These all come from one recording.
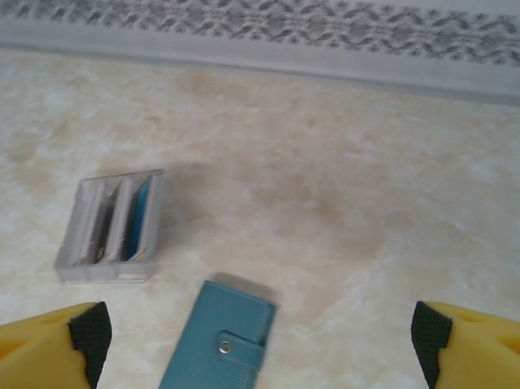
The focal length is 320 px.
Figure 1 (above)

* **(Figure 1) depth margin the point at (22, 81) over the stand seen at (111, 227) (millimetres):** 192
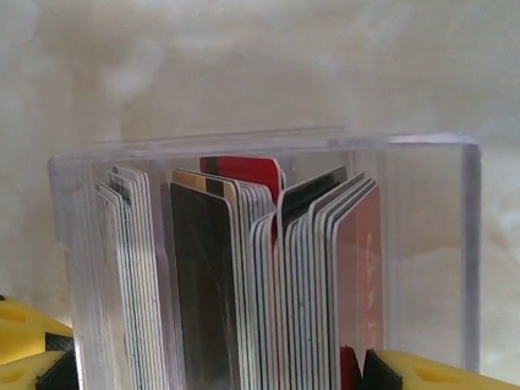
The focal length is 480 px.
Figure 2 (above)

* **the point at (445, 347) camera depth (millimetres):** 155
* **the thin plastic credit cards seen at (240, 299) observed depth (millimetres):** 101
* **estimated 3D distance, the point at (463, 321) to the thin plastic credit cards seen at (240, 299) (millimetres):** 85
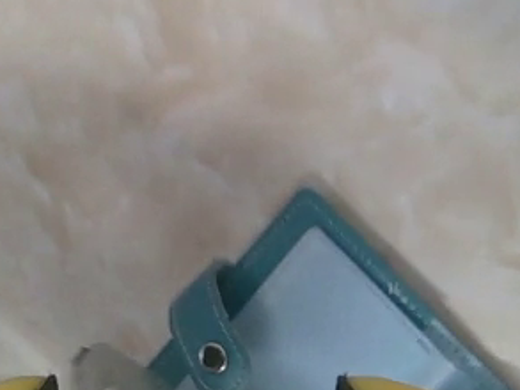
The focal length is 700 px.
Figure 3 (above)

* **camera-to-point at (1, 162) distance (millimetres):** 321
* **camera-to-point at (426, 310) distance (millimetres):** 213
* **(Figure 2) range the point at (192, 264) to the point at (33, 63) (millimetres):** 110
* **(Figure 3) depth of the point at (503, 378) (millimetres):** 204
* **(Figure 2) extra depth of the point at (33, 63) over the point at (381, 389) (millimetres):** 85
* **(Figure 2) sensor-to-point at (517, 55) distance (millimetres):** 139
